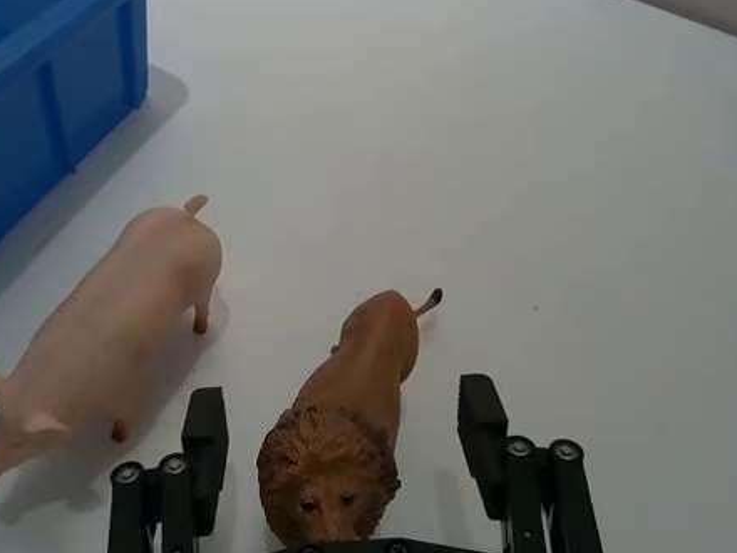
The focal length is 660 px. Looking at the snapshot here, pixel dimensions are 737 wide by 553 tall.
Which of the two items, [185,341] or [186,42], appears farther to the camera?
[186,42]

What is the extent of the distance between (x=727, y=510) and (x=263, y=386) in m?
0.161

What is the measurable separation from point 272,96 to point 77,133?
96mm

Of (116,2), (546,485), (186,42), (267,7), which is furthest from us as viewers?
(267,7)

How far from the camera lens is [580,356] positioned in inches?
10.14

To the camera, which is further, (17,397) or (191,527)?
(17,397)

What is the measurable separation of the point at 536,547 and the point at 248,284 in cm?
14.6

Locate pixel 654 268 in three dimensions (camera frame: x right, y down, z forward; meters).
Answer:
(0.122, -0.004, 0.292)

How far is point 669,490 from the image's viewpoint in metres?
0.233

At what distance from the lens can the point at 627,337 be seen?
267mm

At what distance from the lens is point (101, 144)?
10.56 inches

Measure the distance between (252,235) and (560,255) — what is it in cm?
13.0

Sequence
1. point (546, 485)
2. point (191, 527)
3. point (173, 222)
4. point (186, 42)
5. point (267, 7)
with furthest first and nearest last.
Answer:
1. point (267, 7)
2. point (186, 42)
3. point (173, 222)
4. point (546, 485)
5. point (191, 527)

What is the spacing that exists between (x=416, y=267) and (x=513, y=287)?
0.040 metres

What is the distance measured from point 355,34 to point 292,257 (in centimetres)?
15.9

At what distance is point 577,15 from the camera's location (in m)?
0.412

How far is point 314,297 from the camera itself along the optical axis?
0.813 feet

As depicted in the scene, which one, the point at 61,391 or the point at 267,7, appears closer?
the point at 61,391

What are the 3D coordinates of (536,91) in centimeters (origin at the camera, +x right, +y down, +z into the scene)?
(9.0, -9.9, 35.4)

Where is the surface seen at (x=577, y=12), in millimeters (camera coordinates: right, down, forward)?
(131, -167, 415)

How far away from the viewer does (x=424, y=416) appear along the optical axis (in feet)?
0.753

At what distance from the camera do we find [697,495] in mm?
234

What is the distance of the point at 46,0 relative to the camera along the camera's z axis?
272 millimetres
